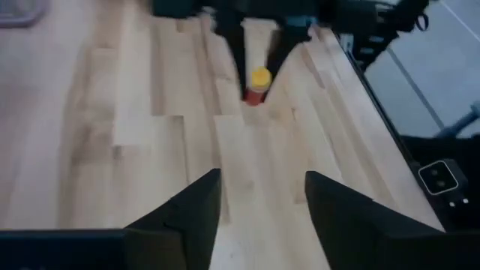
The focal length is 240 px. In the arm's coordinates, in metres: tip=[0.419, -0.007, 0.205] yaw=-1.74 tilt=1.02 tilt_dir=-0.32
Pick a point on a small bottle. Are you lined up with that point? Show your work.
Small bottle: pixel (260, 75)
Spot straight below the gripper: (212, 261)
Gap right in the image ≈ 0.011 m
Gap up in the image ≈ 0.108 m
Image right, in the arm's axes = (cos(yaw), sin(yaw)) = (cos(-1.74), sin(-1.74)) = (-0.168, -0.986)
Image up, in the arm's axes = (-sin(yaw), cos(yaw)) = (0.986, -0.168)
Move = gap right × image right + gap up × image up = 0.011 × (-0.168, -0.986) + 0.108 × (0.986, -0.168) = (0.105, -0.029) m
New position = tip + move = (0.419, -0.007) + (0.105, -0.029) = (0.524, -0.036) m
Distance to move = √(0.105² + (-0.029)²) = 0.109 m
Lined up (within 0.02 m)? 0.109 ≥ 0.02, so no
